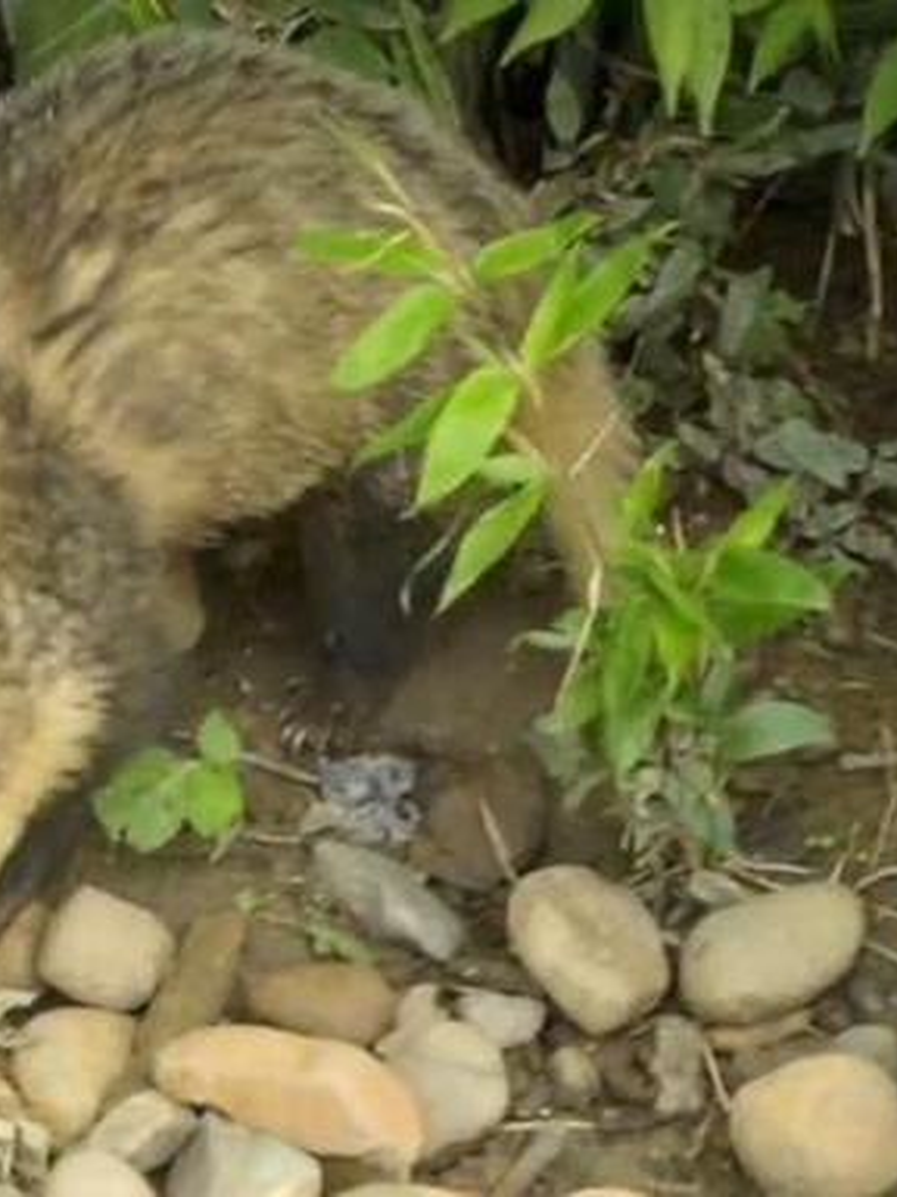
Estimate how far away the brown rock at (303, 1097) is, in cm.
413.7
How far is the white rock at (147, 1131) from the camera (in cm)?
411.7
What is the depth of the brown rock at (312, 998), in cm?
434.0
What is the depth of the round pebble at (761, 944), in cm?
433.6
